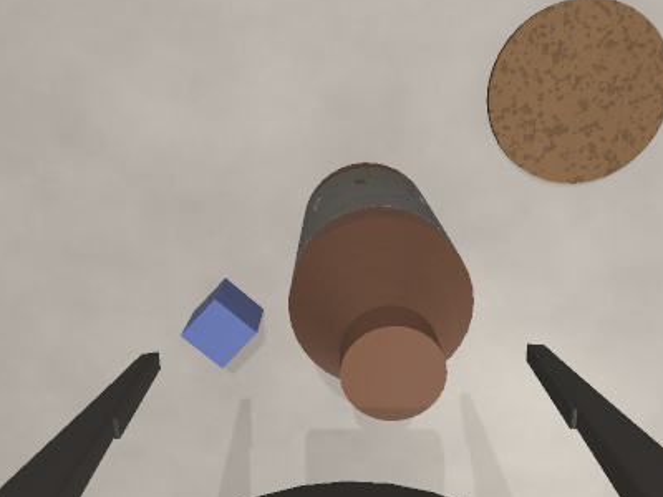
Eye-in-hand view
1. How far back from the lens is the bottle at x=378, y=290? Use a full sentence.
From the viewpoint of this photo, the bottle at x=378, y=290 is 17.2 cm away.
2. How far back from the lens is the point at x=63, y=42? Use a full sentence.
From the viewpoint of this photo, the point at x=63, y=42 is 26.5 cm away.
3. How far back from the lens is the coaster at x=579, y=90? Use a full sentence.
From the viewpoint of this photo, the coaster at x=579, y=90 is 26.7 cm away.
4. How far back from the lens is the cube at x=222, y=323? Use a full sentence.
From the viewpoint of this photo, the cube at x=222, y=323 is 28.4 cm away.
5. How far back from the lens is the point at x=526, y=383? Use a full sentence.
From the viewpoint of this photo, the point at x=526, y=383 is 32.6 cm away.
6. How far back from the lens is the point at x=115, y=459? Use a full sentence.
From the viewpoint of this photo, the point at x=115, y=459 is 34.5 cm away.
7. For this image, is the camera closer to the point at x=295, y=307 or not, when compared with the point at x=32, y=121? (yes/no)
yes
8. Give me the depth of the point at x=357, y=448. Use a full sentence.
The point at x=357, y=448 has a depth from the camera of 34.2 cm.
